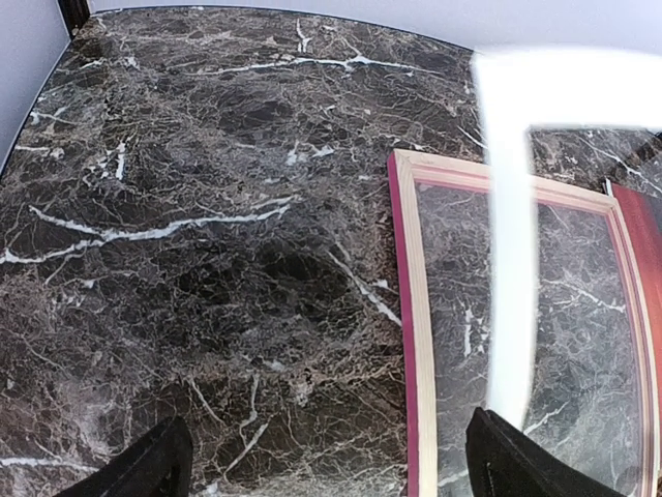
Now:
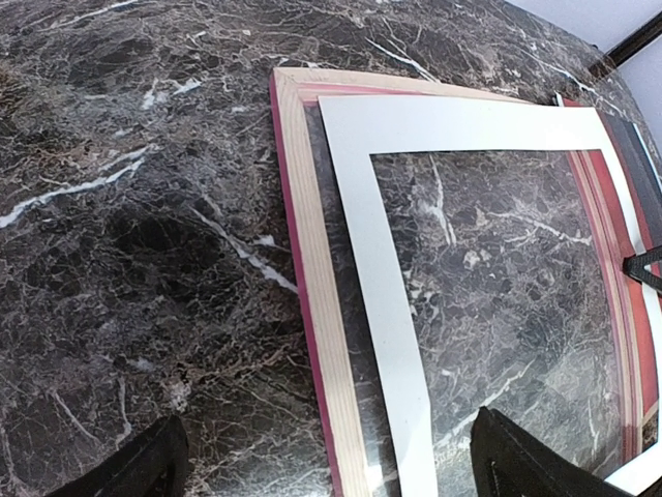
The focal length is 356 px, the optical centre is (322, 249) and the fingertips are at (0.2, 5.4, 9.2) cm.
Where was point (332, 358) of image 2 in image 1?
[422, 376]
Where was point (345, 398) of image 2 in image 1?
[429, 406]
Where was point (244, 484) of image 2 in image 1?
[340, 470]
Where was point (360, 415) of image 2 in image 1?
[437, 424]
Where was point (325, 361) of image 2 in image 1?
[419, 377]
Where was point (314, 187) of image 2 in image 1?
[420, 247]
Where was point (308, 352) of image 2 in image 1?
[404, 371]
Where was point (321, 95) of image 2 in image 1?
[428, 175]
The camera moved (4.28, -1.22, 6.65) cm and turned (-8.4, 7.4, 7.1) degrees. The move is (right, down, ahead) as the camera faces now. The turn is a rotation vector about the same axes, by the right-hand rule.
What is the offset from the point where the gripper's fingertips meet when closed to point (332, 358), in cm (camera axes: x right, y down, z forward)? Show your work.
In image 1: (422, 376)
Lens distortion: too large to triangulate
Depth ≈ 17.7 cm
Right of the camera ≈ 0.5 cm
Down from the camera ≈ 5.6 cm
From the fingertips = (right, down, depth) − fingertips = (0.5, 5.6, 17.7) − (0.2, 5.4, 9.2) = (0.3, 0.2, 8.5) cm
Between the fingers? no
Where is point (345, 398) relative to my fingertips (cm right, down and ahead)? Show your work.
In image 1: (429, 406)
Lens distortion: too large to triangulate
Depth ≈ 17.5 cm
Right of the camera ≈ 1.2 cm
Down from the camera ≈ 7.8 cm
From the fingertips = (right, down, depth) − fingertips = (1.2, 7.8, 17.5) − (0.2, 5.4, 9.2) = (1.0, 2.4, 8.3) cm
Between the fingers? no
